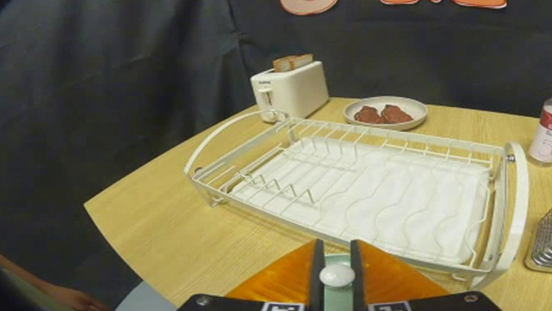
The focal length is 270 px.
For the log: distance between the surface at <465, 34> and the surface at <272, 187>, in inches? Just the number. 24
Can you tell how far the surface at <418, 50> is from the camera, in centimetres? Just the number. 58
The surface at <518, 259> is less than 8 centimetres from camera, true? nope
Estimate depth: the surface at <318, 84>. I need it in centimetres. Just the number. 67
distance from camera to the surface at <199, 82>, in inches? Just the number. 41
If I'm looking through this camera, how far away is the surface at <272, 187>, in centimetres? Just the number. 45
